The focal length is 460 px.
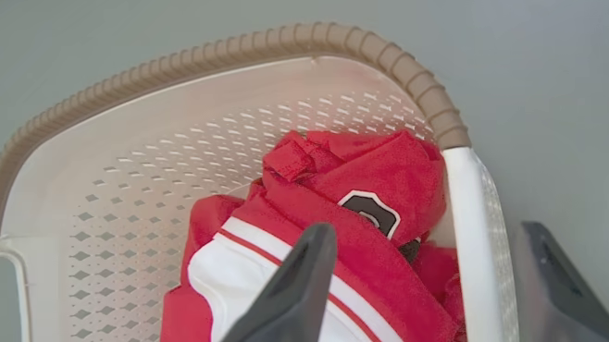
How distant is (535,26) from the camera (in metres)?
0.25

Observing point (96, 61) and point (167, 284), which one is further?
point (96, 61)

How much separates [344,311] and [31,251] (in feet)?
0.62

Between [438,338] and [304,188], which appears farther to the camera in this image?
[304,188]

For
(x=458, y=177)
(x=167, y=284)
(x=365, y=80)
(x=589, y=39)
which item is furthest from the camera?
(x=167, y=284)

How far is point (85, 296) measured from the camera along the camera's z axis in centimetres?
30.9

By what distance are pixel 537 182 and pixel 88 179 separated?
26.1 cm

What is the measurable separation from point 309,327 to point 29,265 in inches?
10.15

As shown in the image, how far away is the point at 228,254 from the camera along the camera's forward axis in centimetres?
27.5

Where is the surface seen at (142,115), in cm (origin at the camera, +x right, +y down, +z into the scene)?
(-7.5, -2.6, 24.1)

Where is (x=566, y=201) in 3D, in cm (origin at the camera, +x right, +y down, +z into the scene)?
(14.4, 1.7, 22.6)

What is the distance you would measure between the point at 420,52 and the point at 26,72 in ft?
1.52

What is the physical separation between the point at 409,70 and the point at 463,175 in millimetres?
42

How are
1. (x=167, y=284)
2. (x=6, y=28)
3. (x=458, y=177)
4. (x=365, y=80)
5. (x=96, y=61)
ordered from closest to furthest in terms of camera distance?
(x=458, y=177), (x=365, y=80), (x=167, y=284), (x=96, y=61), (x=6, y=28)

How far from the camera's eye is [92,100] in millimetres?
228

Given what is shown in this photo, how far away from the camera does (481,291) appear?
0.11 metres

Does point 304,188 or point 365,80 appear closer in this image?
point 365,80

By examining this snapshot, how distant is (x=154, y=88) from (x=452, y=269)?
0.17 meters

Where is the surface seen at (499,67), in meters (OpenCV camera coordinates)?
(0.117, -0.063, 0.258)

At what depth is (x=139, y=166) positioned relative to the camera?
29.4 centimetres

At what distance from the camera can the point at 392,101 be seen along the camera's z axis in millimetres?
196

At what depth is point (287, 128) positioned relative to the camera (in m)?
0.26

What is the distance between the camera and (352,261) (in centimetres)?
23.7
